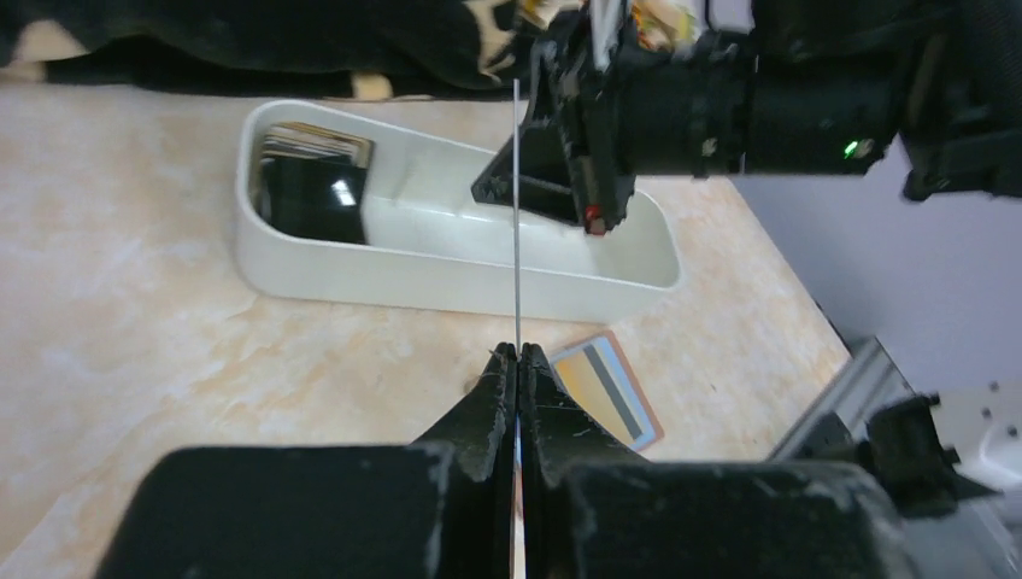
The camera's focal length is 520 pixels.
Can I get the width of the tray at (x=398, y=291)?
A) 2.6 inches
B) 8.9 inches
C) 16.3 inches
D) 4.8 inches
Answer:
D
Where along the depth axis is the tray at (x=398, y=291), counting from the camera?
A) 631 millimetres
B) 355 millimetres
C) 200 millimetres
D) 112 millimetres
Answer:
B
